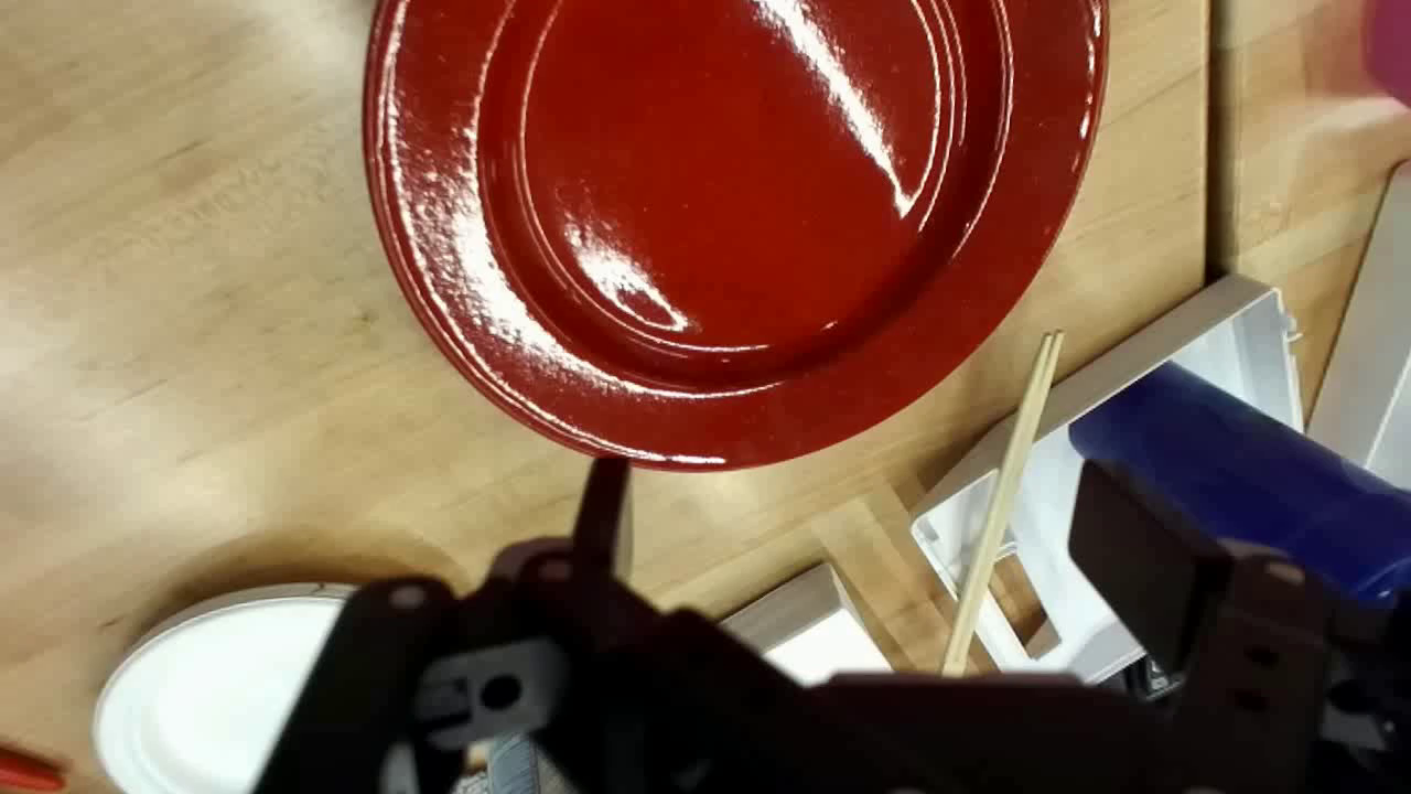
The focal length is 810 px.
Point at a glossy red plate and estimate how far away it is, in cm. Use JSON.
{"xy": [726, 164], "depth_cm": 29.6}
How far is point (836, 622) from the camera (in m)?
0.401
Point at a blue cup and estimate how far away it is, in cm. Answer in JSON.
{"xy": [1245, 464], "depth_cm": 33.5}
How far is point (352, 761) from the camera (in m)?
0.079
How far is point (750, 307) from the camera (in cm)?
32.7
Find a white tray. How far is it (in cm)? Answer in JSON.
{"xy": [1115, 386], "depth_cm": 38.2}
